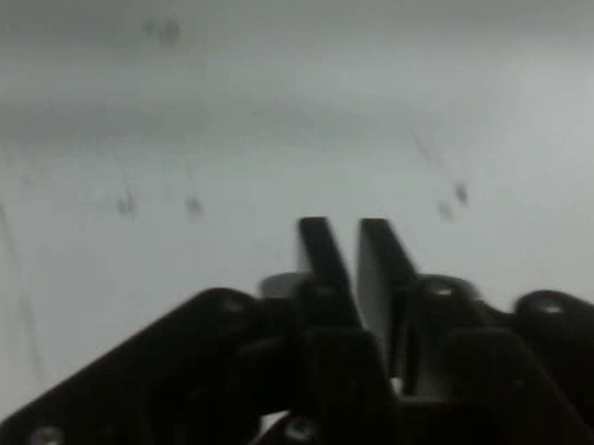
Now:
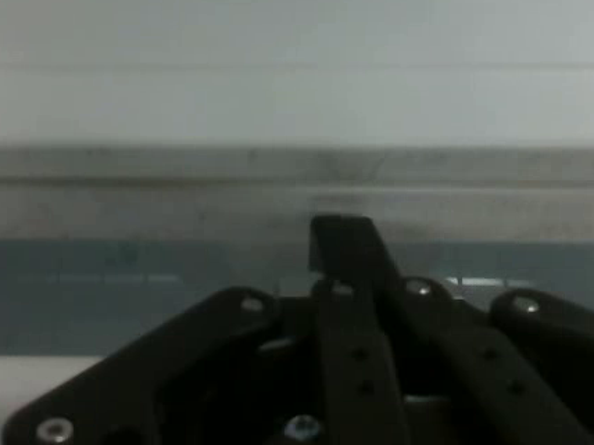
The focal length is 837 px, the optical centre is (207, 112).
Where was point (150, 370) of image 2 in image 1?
on the gripper
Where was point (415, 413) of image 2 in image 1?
on the gripper
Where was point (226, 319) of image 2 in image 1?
on the gripper
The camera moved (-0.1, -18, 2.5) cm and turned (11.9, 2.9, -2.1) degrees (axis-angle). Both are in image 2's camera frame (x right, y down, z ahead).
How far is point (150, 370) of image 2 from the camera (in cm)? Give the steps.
Match in image 1: it moves with the camera, so can't triangulate
Estimated depth ≈ 11.3 cm
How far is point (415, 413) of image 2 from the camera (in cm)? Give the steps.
Match in image 1: it moves with the camera, so can't triangulate
Estimated depth ≈ 11.1 cm
